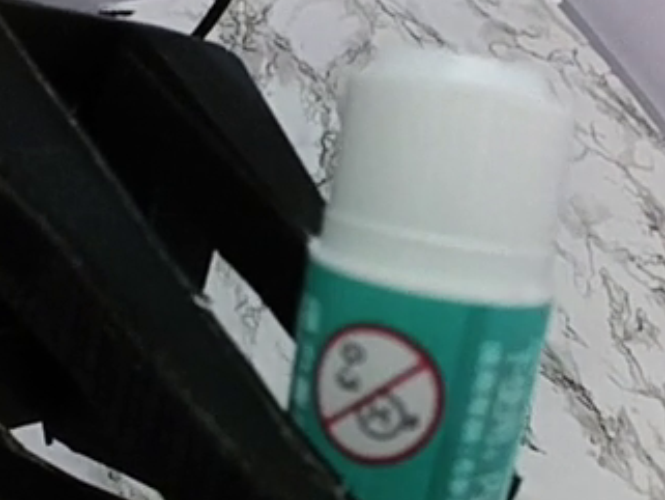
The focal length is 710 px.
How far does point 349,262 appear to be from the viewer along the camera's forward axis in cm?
4.9

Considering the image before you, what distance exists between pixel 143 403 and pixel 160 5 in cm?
65.7

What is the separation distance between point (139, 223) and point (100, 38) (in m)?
0.05

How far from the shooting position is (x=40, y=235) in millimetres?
55

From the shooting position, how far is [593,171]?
0.58 metres

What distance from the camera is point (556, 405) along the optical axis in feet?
1.44

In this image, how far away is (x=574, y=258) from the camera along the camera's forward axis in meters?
0.52

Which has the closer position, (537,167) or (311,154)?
(537,167)

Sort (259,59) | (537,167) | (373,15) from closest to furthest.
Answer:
(537,167), (259,59), (373,15)

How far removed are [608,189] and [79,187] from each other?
0.57 meters

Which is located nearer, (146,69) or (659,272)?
(146,69)

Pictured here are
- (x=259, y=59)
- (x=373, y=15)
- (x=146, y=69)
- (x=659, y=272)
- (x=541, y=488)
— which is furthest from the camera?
(x=373, y=15)

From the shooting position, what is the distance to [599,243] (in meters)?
0.53

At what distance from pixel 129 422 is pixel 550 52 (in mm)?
698

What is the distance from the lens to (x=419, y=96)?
0.05 m

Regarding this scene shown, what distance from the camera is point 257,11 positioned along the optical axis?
2.136 feet

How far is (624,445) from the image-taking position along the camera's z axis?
16.78 inches

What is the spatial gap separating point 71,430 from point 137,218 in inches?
2.61

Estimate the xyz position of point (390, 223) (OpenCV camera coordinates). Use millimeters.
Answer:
(4, -2, 48)

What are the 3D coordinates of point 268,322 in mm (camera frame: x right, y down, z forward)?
(-41, 46, 449)

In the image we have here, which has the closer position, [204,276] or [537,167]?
[537,167]

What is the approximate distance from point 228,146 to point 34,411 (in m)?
0.06

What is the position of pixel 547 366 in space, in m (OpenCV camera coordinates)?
(0.143, 0.076, 0.456)
